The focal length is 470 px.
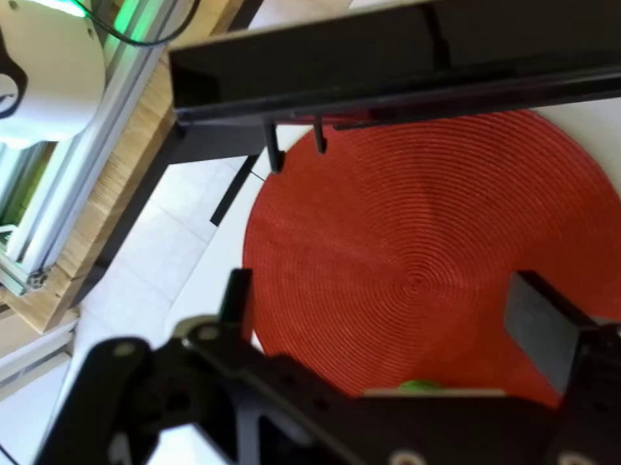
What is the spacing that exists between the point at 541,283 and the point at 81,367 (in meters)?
0.127

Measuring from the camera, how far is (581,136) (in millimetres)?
418

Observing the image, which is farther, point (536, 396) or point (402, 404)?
point (536, 396)

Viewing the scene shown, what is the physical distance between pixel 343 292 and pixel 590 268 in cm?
23.0

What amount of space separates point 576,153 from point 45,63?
472mm

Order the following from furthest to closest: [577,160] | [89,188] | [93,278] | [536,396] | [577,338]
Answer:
[93,278] → [89,188] → [536,396] → [577,160] → [577,338]

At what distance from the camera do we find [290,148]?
0.484m

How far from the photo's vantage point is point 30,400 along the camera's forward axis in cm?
146.8

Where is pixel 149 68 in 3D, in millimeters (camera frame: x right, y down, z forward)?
(-170, -172, 493)

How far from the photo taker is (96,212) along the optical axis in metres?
0.555

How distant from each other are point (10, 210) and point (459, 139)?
0.508m

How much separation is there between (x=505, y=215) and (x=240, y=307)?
37.6cm

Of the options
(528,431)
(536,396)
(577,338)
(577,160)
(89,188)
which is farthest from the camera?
(89,188)

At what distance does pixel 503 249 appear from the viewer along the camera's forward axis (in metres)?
0.452

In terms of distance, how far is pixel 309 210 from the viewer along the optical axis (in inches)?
19.37

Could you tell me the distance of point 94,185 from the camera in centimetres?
54.5

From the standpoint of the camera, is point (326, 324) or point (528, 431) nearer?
point (528, 431)

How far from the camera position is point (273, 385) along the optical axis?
0.088 m

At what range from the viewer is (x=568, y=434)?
76 millimetres

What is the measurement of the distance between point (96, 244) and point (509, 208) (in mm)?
466

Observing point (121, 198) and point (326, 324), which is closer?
point (326, 324)

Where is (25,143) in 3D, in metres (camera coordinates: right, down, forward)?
(-0.310, -0.097, 0.506)

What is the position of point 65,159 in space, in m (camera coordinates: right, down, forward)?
(-0.268, -0.080, 0.510)
